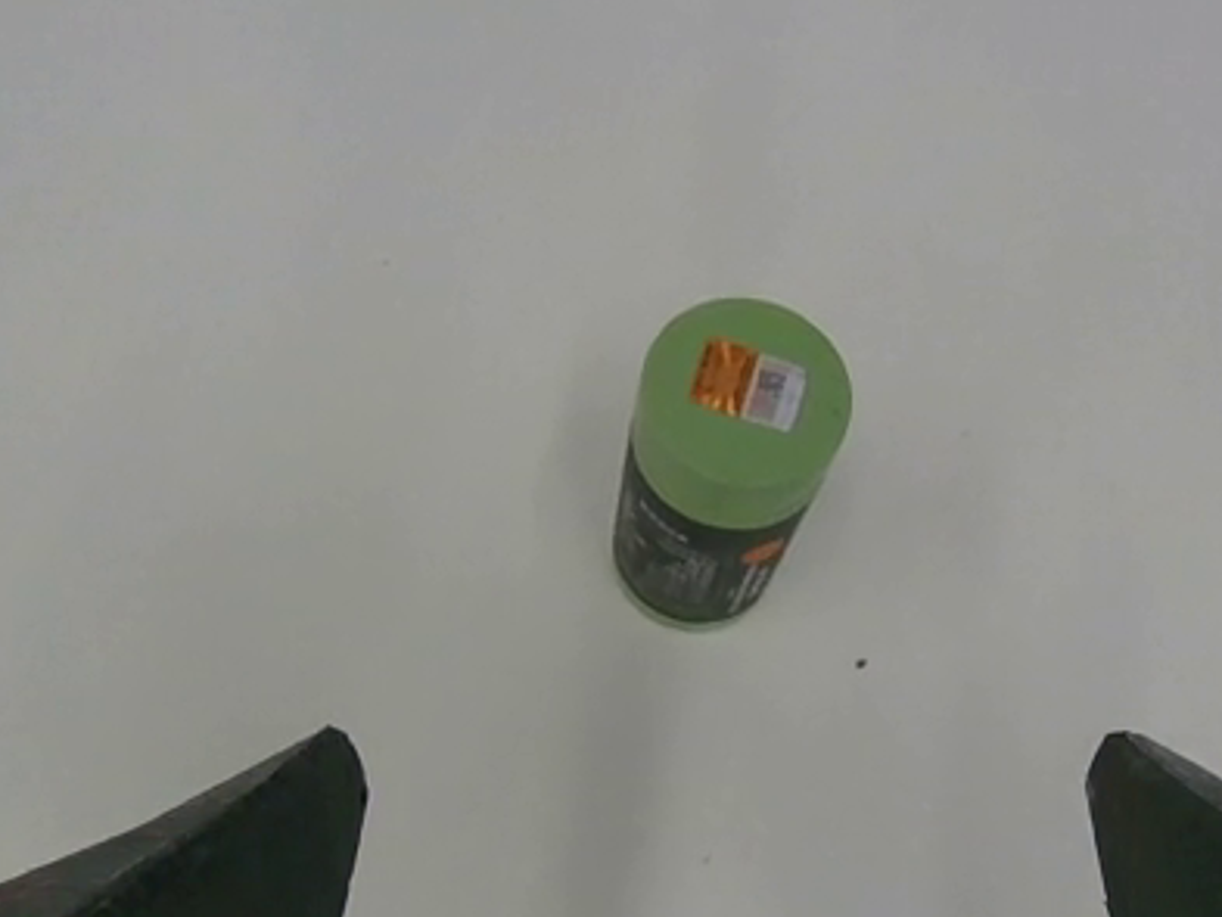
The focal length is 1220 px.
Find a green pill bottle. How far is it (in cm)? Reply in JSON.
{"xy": [741, 411], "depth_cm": 27.9}
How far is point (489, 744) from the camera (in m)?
0.348
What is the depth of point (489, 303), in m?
0.397
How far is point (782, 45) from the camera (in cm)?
45.7
